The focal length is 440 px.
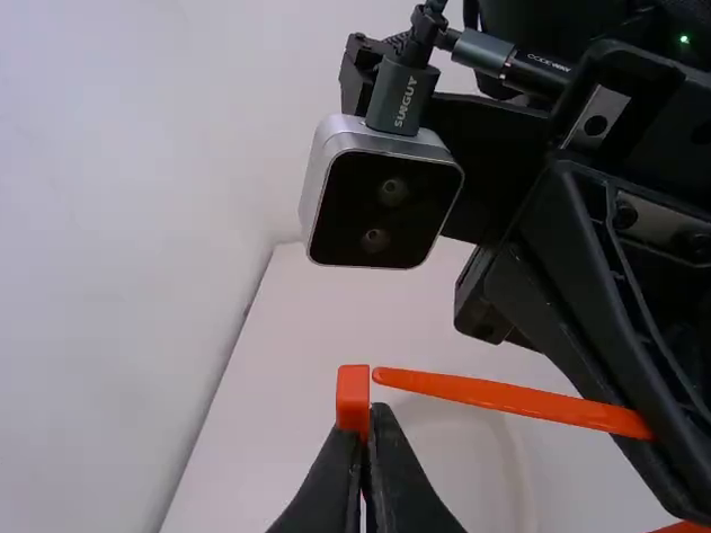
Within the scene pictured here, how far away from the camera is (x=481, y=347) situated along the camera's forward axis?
1.963 ft

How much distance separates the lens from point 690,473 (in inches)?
2.95

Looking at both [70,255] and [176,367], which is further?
[176,367]

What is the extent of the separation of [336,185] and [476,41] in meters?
0.08

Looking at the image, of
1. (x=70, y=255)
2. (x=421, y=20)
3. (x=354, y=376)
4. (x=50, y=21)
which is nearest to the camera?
(x=354, y=376)

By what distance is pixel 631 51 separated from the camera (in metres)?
0.11

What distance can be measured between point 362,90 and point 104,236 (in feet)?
1.59

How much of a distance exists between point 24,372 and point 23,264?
3.90 inches

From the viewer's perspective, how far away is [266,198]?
96.6cm

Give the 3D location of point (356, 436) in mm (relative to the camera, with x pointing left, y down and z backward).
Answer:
(0, 31, -78)

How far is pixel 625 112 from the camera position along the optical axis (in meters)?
0.12

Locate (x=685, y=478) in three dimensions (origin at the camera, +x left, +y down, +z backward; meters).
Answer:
(-0.059, 0.038, -0.076)

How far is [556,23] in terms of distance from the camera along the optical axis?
17.2cm

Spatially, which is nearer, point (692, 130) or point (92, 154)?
point (692, 130)

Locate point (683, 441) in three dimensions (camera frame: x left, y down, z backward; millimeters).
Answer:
(-59, 31, -77)

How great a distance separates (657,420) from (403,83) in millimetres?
98

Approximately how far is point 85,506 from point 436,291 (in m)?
0.54

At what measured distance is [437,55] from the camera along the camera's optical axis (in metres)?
0.77

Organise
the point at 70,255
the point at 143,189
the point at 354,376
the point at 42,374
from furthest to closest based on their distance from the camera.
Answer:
1. the point at 143,189
2. the point at 70,255
3. the point at 42,374
4. the point at 354,376

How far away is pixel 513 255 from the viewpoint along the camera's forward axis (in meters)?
0.13

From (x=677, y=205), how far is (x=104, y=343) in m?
0.52

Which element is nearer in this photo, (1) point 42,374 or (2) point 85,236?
(1) point 42,374

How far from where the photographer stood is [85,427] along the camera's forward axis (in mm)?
435
